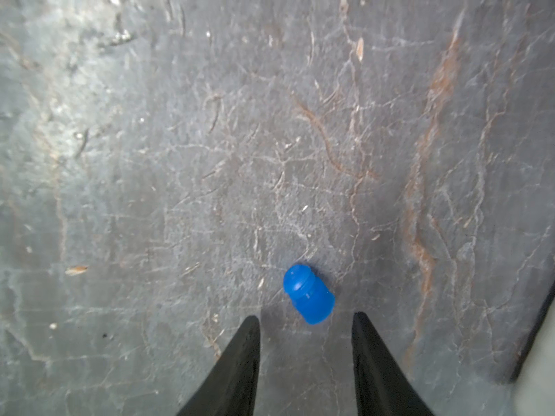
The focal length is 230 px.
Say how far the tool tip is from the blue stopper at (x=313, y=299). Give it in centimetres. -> roughly 1.3 cm
